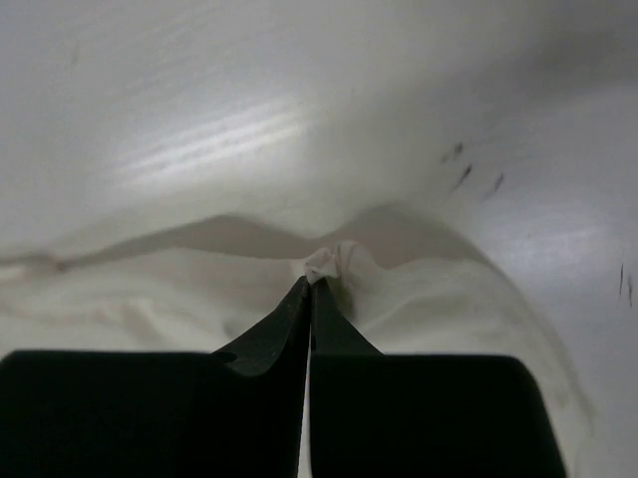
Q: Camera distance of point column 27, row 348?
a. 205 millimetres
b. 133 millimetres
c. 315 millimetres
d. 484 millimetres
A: a
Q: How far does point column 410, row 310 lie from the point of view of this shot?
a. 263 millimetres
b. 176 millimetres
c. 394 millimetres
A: b
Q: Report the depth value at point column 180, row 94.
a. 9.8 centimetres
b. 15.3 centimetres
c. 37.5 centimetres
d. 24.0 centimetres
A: b
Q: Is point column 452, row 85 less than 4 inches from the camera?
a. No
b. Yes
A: a
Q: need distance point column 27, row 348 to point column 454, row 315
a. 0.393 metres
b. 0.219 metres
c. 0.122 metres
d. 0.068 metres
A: b
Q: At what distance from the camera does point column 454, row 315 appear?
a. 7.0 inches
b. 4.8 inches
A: a
